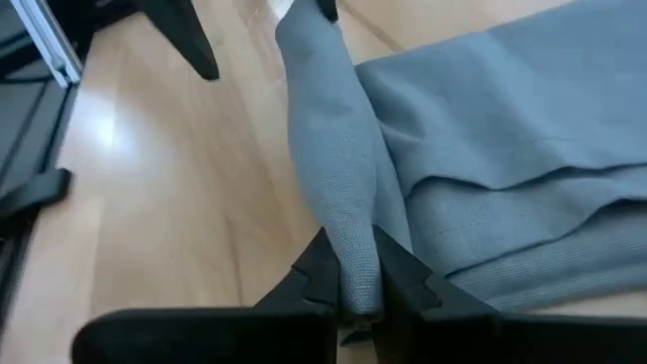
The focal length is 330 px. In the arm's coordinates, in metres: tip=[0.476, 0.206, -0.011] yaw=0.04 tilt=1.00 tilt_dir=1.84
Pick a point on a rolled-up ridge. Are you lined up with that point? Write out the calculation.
Rolled-up ridge: pixel (349, 257)
Where the gripper would land, going straight down: (356, 239)
Offset right in the image ~ 0.003 m
Offset up in the image ~ -0.015 m
Image right, in the arm's axes = (cos(yaw), sin(yaw)) = (cos(0.04), sin(0.04)) = (0.999, 0.040)
Image up, in the arm's axes = (-sin(yaw), cos(yaw)) = (-0.040, 0.999)
Move = offset right * image right + offset up * image up = 0.003 * (0.999, 0.040) + (-0.015) * (-0.040, 0.999) = (0.004, -0.015) m
Target = tip + move = (0.476, 0.206) + (0.004, -0.015) = (0.480, 0.191) m
Distance to move = sqrt(0.004**2 + (-0.015)**2) = 0.016 m
Lined up (within 0.02 m)? 0.016 < 0.02, so yes
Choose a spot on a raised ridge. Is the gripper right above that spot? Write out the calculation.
Raised ridge: pixel (329, 132)
Where the gripper would land, going straight down: (356, 239)
Offset right in the image ~ -0.001 m
Offset up in the image ~ 0.026 m
Image right, in the arm's axes = (cos(yaw), sin(yaw)) = (cos(0.04), sin(0.04)) = (0.999, 0.040)
Image up, in the arm's axes = (-sin(yaw), cos(yaw)) = (-0.040, 0.999)
Move = offset right * image right + offset up * image up = -0.001 * (0.999, 0.040) + 0.026 * (-0.040, 0.999) = (-0.002, 0.026) m
Target = tip + move = (0.476, 0.206) + (-0.002, 0.026) = (0.474, 0.232) m
Distance to move = sqrt((-0.002)**2 + 0.026**2) = 0.026 m
Lined up (within 0.02 m)? 0.026 >= 0.02, so no
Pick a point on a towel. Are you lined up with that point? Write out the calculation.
Towel: pixel (526, 121)
Where the gripper would land, going straight down: (356, 239)
Offset right in the image ~ 0.063 m
Offset up in the image ~ 0.037 m
Image right, in the arm's axes = (cos(yaw), sin(yaw)) = (cos(0.04), sin(0.04)) = (0.999, 0.040)
Image up, in the arm's axes = (-sin(yaw), cos(yaw)) = (-0.040, 0.999)
Move = offset right * image right + offset up * image up = 0.063 * (0.999, 0.040) + 0.037 * (-0.040, 0.999) = (0.061, 0.039) m
Target = tip + move = (0.476, 0.206) + (0.061, 0.039) = (0.537, 0.245) m
Distance to move = sqrt(0.061**2 + 0.039**2) = 0.072 m
Lined up (within 0.02 m)? 0.072 >= 0.02, so no
